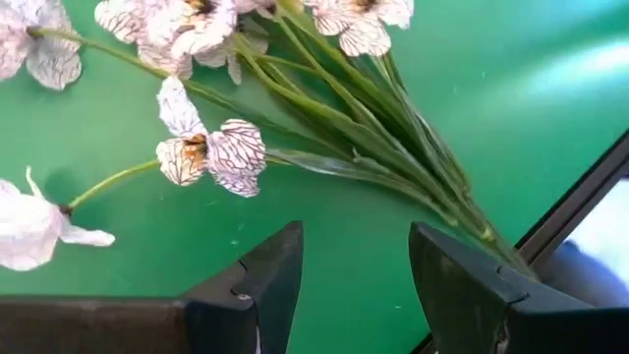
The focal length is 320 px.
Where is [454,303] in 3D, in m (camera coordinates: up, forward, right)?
(-0.025, 0.064, 0.028)

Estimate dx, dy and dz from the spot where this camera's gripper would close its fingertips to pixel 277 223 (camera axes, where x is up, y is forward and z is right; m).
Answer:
(-0.001, 0.039, -0.029)

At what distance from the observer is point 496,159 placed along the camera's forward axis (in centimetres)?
17.2

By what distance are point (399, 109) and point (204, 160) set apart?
95mm

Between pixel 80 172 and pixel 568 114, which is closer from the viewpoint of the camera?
pixel 80 172

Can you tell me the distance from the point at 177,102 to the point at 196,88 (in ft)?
0.08

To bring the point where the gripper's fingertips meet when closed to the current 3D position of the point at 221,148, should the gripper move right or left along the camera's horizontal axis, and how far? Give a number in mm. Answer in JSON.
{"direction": "left", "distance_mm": 47}

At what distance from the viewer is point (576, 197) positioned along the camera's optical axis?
19.0 cm

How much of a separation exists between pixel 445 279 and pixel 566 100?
180mm

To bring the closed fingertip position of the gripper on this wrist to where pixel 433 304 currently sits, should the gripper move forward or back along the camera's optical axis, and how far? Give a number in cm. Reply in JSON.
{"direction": "back", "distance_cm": 3.8}

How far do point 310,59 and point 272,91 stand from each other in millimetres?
23

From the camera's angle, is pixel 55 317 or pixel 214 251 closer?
pixel 55 317

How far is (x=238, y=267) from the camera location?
0.231 feet

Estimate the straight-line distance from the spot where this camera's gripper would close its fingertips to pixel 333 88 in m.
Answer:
0.08

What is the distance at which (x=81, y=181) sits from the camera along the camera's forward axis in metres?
0.13

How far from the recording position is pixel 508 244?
0.582ft

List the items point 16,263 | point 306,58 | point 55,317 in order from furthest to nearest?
point 306,58, point 16,263, point 55,317

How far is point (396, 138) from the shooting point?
16.2cm

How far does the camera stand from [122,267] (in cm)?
13.5

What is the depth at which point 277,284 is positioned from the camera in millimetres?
68

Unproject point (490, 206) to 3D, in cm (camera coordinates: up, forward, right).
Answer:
(-1.4, 17.3, 9.5)

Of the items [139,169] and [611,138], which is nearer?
[139,169]

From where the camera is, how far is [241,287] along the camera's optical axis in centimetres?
6.1

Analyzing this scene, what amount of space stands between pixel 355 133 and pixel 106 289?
0.13m

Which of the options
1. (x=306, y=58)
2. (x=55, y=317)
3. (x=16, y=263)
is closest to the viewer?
(x=55, y=317)

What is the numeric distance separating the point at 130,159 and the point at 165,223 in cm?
3.1

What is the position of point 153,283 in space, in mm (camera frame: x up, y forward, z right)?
(-45, 137, -71)
